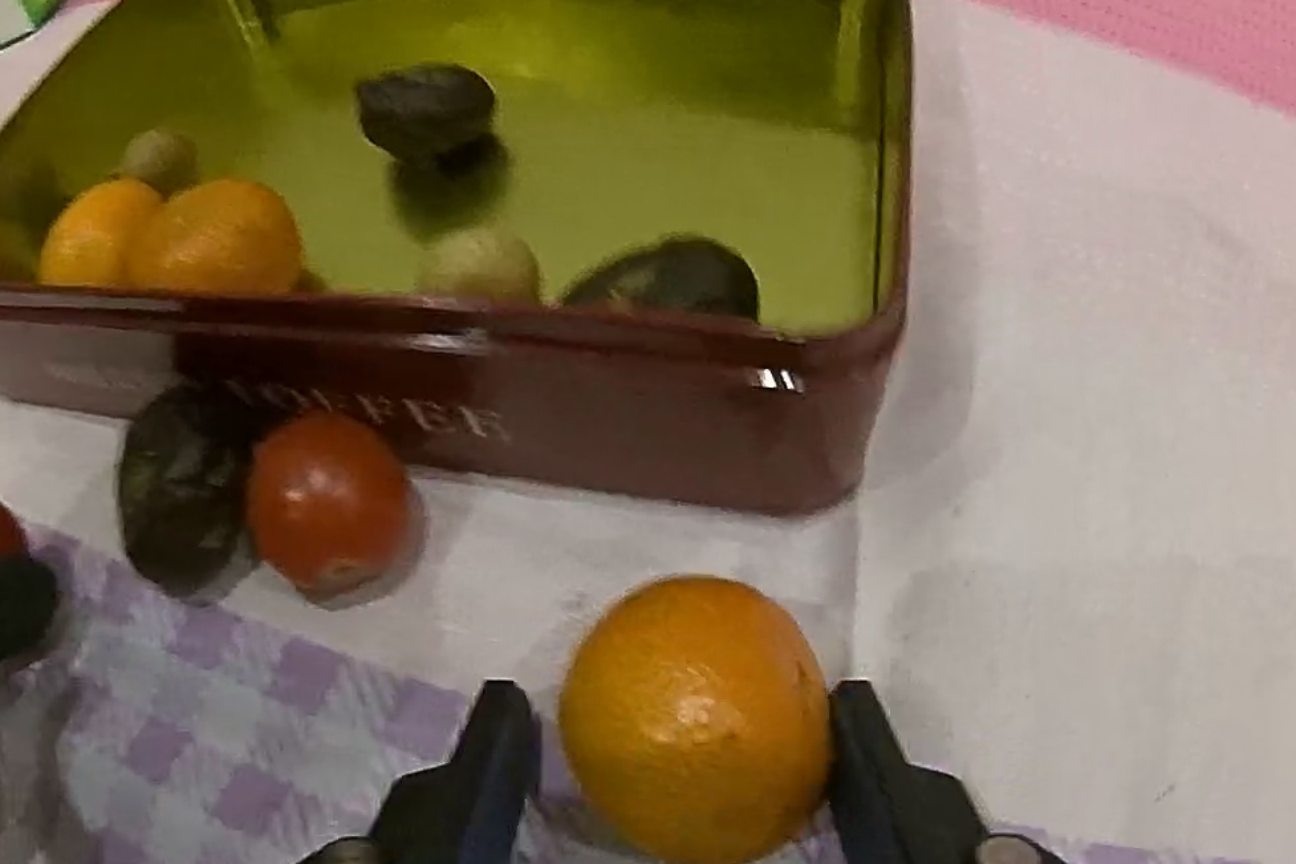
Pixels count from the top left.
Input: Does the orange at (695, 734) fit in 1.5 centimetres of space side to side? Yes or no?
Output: no
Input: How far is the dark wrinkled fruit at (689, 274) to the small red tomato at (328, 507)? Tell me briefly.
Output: Around 7.3 centimetres.
